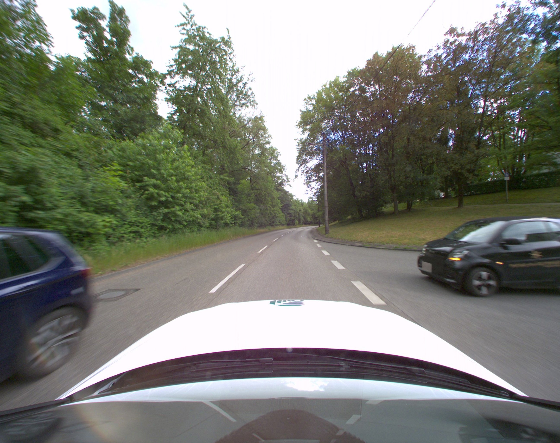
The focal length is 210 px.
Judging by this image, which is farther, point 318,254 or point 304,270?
point 318,254

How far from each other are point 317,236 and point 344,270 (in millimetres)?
13566

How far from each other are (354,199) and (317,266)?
2254 cm

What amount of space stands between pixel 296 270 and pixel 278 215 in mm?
37253

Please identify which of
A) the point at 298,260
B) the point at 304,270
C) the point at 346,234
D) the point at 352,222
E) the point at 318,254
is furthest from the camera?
the point at 352,222

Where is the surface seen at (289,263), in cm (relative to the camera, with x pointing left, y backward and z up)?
(-22, -771, -158)

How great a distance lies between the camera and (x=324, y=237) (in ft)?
61.0

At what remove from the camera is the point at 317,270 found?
6.56 metres

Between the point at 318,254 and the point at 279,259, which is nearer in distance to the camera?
the point at 279,259

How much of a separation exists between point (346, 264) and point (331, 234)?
1242 cm

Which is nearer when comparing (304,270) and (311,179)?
(304,270)

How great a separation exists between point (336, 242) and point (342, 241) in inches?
16.0

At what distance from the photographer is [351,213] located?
27.3m

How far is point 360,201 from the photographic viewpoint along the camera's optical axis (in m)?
27.5

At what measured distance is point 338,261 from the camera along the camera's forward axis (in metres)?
8.19

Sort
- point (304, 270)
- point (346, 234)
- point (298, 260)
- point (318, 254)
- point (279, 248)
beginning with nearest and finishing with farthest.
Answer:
point (304, 270), point (298, 260), point (318, 254), point (279, 248), point (346, 234)

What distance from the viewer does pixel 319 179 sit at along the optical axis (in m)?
26.7

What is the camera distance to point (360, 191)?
23.7 meters

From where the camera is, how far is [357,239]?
14714 millimetres

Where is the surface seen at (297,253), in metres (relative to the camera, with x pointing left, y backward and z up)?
(-0.69, -10.42, -1.62)

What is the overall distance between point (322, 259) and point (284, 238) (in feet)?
36.9

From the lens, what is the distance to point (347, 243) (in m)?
14.0

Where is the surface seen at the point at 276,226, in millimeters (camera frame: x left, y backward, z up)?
(1749, -46465, -1450)
